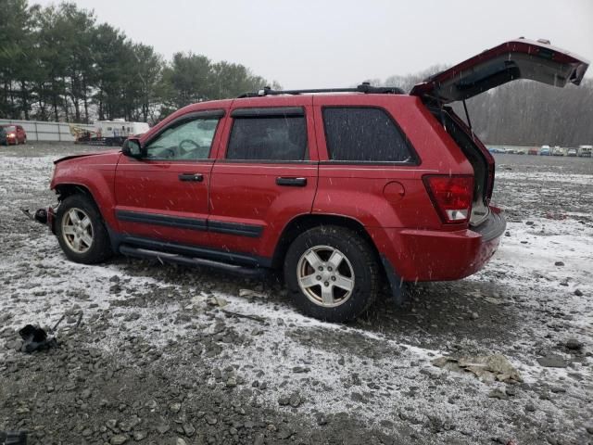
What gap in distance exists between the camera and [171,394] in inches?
102

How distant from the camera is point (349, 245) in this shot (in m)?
3.35

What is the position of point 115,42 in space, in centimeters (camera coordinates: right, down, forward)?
(-1735, -1726, 4003)

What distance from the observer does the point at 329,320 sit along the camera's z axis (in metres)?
3.55

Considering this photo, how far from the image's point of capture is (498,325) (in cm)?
363

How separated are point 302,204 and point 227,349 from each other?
4.19ft

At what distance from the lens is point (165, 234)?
4258 mm

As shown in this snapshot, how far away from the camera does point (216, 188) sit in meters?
3.87

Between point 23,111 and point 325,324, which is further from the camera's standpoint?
point 23,111

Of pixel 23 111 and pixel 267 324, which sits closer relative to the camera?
pixel 267 324

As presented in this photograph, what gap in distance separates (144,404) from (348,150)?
91.4 inches

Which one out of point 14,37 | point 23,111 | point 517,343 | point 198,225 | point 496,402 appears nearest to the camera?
point 496,402

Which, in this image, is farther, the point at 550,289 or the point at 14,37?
the point at 14,37

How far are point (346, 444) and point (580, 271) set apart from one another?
13.9ft

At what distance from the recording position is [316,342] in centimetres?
322

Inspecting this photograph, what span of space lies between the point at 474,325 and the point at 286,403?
195 cm

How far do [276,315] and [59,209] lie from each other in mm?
3032

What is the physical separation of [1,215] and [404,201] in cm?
715

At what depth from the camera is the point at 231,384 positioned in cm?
269

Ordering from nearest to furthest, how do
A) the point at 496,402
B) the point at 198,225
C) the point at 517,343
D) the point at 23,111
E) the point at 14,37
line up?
the point at 496,402, the point at 517,343, the point at 198,225, the point at 14,37, the point at 23,111

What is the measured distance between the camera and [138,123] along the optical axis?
36.8 m

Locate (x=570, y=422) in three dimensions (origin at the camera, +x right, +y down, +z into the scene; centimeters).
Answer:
(159, 116, 243)

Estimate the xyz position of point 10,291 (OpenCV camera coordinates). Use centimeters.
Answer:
(-269, 65, 393)
